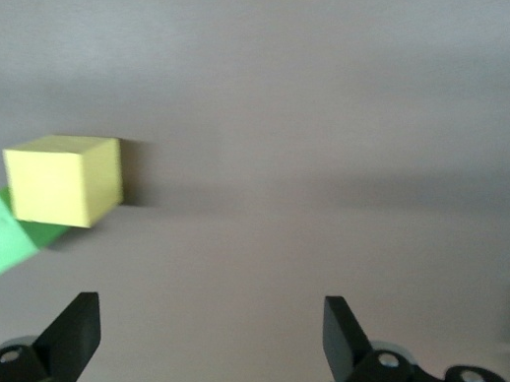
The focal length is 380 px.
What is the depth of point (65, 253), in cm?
38.1
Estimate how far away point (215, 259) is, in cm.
35.7
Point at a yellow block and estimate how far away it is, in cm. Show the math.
Pixel: (63, 177)
Edges: (9, 181), (121, 181)
Size in pixels = 121 - 9 = 112 px
Actual size: about 8.8 cm
Distance = focal length * actual size / size in pixels = 380 * 8.8 / 112 = 29.9 cm
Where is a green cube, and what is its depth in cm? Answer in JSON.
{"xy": [0, 240], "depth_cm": 31.5}
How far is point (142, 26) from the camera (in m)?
0.305
